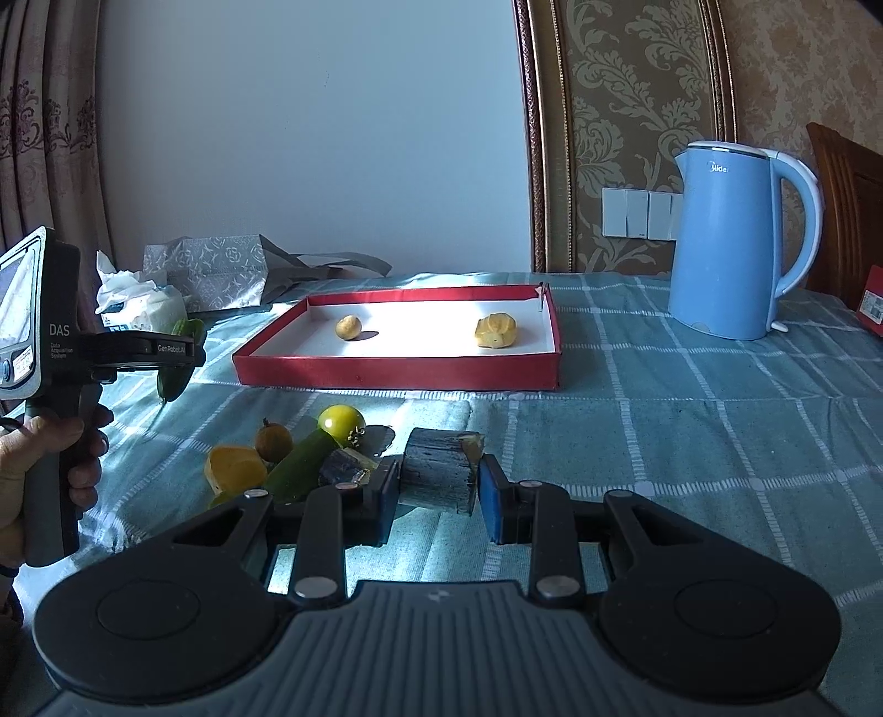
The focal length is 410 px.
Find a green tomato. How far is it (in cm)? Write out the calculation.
Pixel: (341, 422)
Opposite edges: (325, 408), (360, 437)
Size in pixels = sqrt((360 - 325)^2 + (437 - 408)^2) = 45 px
True size: about 3.3 cm
Distance from the camera = focal length * true size / size in pixels = 410 * 3.3 / 45 = 30.1 cm
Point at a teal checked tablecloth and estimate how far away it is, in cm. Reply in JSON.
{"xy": [690, 442], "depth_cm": 25.9}
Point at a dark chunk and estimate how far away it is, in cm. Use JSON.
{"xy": [344, 467], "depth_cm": 23.0}
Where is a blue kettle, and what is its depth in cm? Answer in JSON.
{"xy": [729, 249], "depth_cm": 37.3}
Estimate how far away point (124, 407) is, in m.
0.370
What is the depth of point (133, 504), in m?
0.236
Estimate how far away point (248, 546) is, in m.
0.065
